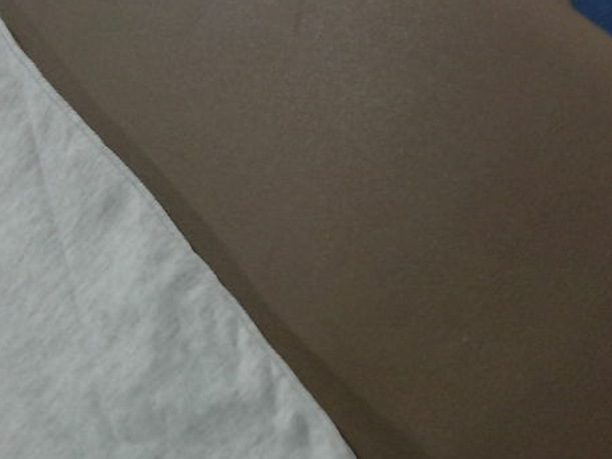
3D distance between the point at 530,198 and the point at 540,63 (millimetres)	39
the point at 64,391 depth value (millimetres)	196
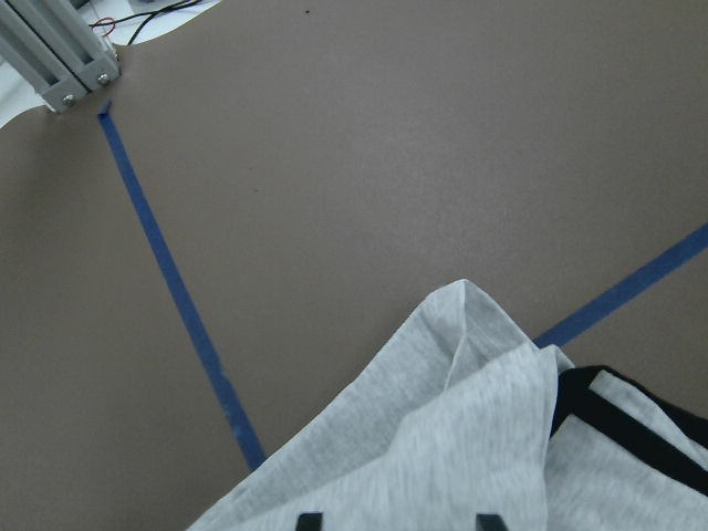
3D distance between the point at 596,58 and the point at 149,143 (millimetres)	318
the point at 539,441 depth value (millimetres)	208
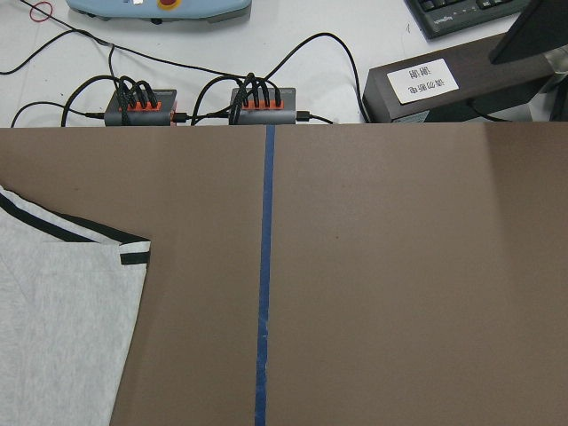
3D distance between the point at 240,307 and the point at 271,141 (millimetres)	189
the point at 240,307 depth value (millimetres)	415
